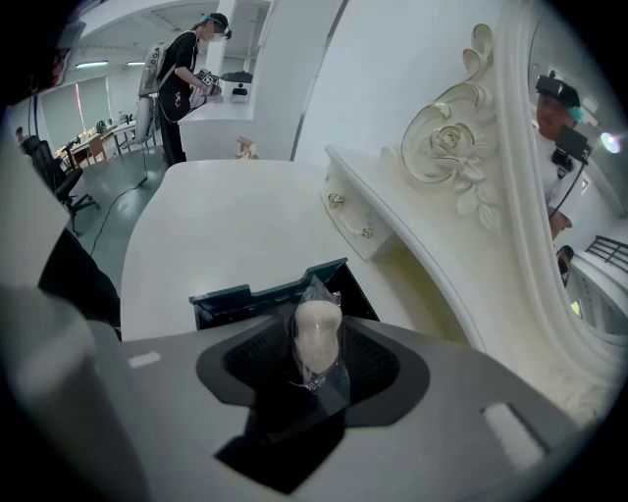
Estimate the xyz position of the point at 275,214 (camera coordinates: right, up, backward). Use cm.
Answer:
(-6.4, 5.5, -23.5)

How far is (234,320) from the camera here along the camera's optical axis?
0.125 meters

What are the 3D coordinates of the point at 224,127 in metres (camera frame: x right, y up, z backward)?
(-0.466, 0.619, -0.569)

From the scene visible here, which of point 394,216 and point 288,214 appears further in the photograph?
point 288,214

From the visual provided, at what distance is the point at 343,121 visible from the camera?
16.02 inches

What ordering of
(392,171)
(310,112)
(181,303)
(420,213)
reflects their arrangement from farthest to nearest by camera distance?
(310,112), (392,171), (420,213), (181,303)

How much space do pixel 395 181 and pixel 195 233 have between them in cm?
31.7

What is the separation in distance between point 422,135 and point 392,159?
7.5cm

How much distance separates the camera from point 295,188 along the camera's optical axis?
29.2cm

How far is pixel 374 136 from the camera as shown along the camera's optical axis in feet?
1.033

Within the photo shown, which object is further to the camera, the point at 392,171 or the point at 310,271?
the point at 392,171

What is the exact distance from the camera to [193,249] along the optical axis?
6.30 inches

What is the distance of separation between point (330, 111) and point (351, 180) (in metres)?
0.530

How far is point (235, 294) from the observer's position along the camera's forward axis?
0.338 ft

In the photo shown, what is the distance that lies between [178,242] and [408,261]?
38.2 centimetres

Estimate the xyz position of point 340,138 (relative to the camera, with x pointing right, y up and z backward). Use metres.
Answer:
(0.088, 0.380, -0.444)

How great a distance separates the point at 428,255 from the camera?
13.1 cm

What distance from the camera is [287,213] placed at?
9.62 inches

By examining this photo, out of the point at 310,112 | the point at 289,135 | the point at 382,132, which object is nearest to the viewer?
the point at 382,132

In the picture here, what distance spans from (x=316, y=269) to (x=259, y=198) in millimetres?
181

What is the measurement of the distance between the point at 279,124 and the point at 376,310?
950mm

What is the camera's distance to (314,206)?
27.6 cm

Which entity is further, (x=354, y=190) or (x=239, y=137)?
(x=239, y=137)
